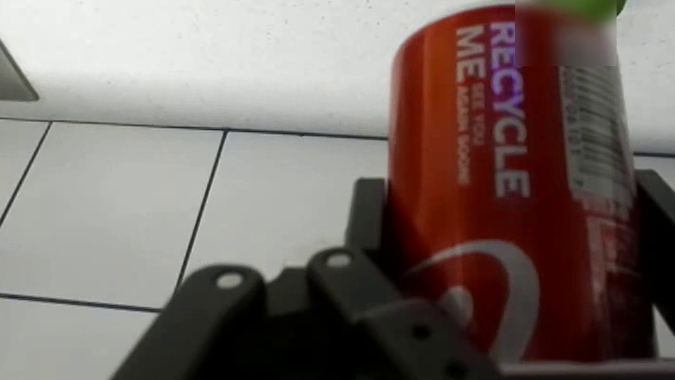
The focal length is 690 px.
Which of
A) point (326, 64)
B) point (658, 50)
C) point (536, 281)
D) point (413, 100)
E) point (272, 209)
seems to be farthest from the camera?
point (272, 209)

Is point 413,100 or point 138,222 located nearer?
point 413,100

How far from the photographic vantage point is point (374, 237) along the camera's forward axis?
0.134 m

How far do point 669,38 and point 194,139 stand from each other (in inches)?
18.86

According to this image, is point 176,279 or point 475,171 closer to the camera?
point 475,171

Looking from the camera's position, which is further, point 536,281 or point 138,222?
point 138,222

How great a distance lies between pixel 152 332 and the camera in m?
0.107

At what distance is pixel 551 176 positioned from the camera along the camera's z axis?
132 millimetres

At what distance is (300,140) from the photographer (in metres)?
0.733

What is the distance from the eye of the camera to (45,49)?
0.681 m

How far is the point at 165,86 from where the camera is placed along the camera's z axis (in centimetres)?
70.2

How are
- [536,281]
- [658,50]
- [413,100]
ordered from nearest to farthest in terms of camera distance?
[536,281], [413,100], [658,50]

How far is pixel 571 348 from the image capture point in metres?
0.120

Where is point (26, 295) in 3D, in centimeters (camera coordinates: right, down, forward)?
(-28.8, 9.7, 66.7)

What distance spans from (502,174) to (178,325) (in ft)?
0.217

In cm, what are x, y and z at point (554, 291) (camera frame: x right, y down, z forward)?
(3.9, 1.8, 12.3)

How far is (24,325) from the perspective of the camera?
0.650m

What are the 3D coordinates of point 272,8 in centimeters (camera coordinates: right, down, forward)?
(-5.5, -15.4, 58.0)

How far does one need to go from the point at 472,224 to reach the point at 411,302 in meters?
0.033

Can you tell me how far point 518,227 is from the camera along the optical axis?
0.422 ft

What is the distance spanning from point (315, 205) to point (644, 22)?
34.0cm

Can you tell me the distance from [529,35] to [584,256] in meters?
0.050
